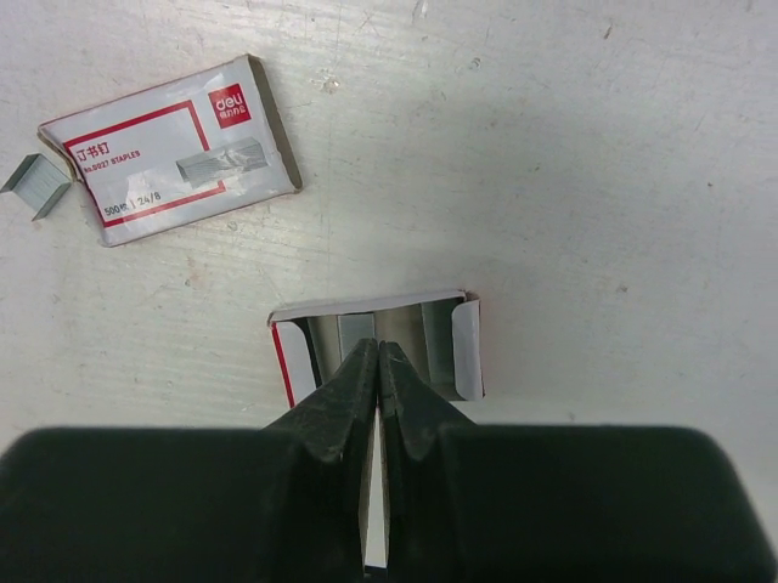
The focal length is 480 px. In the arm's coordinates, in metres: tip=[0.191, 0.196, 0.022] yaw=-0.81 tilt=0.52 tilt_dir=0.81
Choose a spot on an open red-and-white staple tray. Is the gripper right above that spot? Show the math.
Open red-and-white staple tray: at (406, 334)
Going straight down, the gripper lands at: (379, 330)
Error right in the image: about 0.009 m
Error up in the image: about -0.003 m
Image right, in the arm's axes = (cos(yaw), sin(yaw)) = (cos(-0.81), sin(-0.81)) = (0.689, -0.724)
Image up, in the arm's axes = (-sin(yaw), cos(yaw)) = (0.724, 0.689)
Move = error right * image right + error up * image up = 0.009 * (0.689, -0.724) + (-0.003) * (0.724, 0.689) = (0.004, -0.009) m
New position = tip + move = (0.191, 0.196) + (0.004, -0.009) = (0.195, 0.187) m
Length of the move = sqrt(0.004^2 + (-0.009)^2) = 0.010 m
Lined up (within 0.02 m)? 0.010 < 0.02, so yes
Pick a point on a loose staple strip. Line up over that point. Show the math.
Loose staple strip: at (34, 182)
Going straight down, the gripper lands at: (379, 330)
Error right in the image: about -0.112 m
Error up in the image: about 0.047 m
Image right, in the arm's axes = (cos(yaw), sin(yaw)) = (cos(-0.81), sin(-0.81)) = (0.689, -0.724)
Image up, in the arm's axes = (-sin(yaw), cos(yaw)) = (0.724, 0.689)
Move = error right * image right + error up * image up = -0.112 * (0.689, -0.724) + 0.047 * (0.724, 0.689) = (-0.043, 0.113) m
New position = tip + move = (0.191, 0.196) + (-0.043, 0.113) = (0.148, 0.309) m
Length of the move = sqrt((-0.043)^2 + 0.113^2) = 0.121 m
Already lined up (within 0.02 m)? 0.121 >= 0.02, so no
